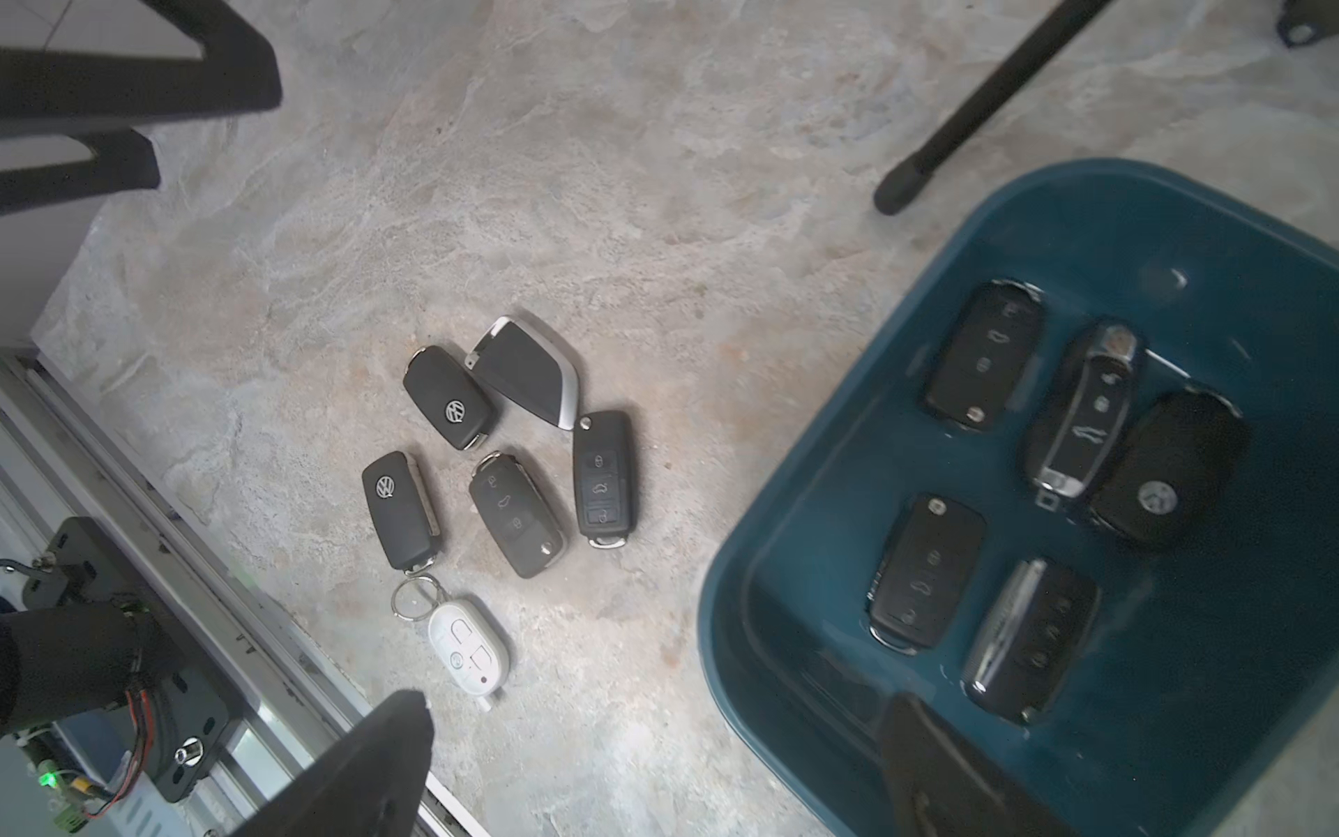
<question>Estimate the actual length of the key fob at pixel [513, 510]. Use a full sentence.</question>
<answer>The object referred to as the key fob at pixel [513, 510] is roughly 6.9 centimetres long.</answer>
<question>I'm curious how long the three-button car key at pixel [932, 547] is. Use a full sentence.</question>
<answer>The physical length of the three-button car key at pixel [932, 547] comes to roughly 7.0 centimetres.</answer>
<question>How wide should I open the fingers to get around the key fob at pixel [513, 510]? Use a full sentence.</question>
<answer>In reality, the key fob at pixel [513, 510] is 3.6 centimetres wide.</answer>
<question>What is the true length of the black plastic car key at pixel [983, 358], not its size in pixels? Use a full sentence.</question>
<answer>The object referred to as the black plastic car key at pixel [983, 358] is roughly 6.8 centimetres long.</answer>
<question>checking depth order, the black plastic car key at pixel [983, 358] or the key fob at pixel [513, 510] nearer the camera? Use a full sentence.</question>
<answer>Out of the black plastic car key at pixel [983, 358] and the key fob at pixel [513, 510], closest to the camera is the black plastic car key.</answer>
